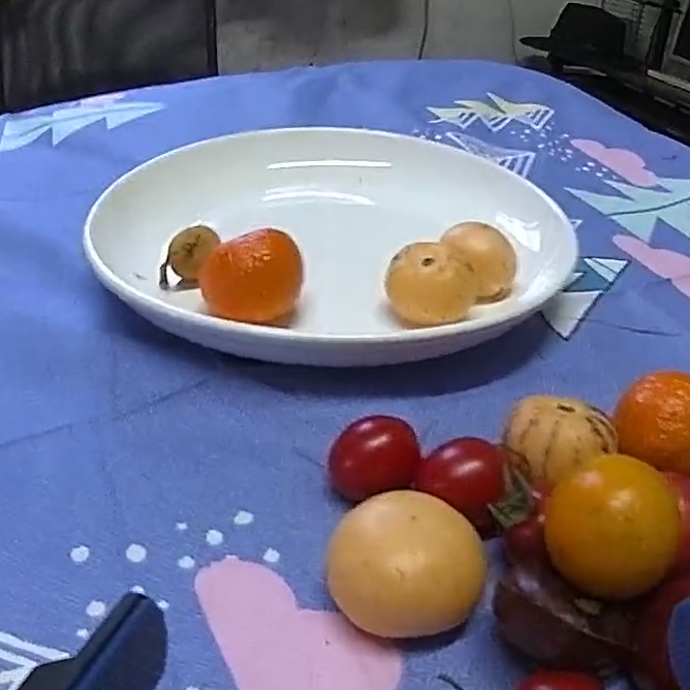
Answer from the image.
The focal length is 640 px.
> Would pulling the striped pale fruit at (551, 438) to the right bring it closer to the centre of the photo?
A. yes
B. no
B
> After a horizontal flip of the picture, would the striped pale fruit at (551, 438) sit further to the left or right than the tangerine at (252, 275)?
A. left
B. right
A
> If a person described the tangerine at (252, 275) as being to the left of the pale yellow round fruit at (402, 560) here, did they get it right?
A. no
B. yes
B
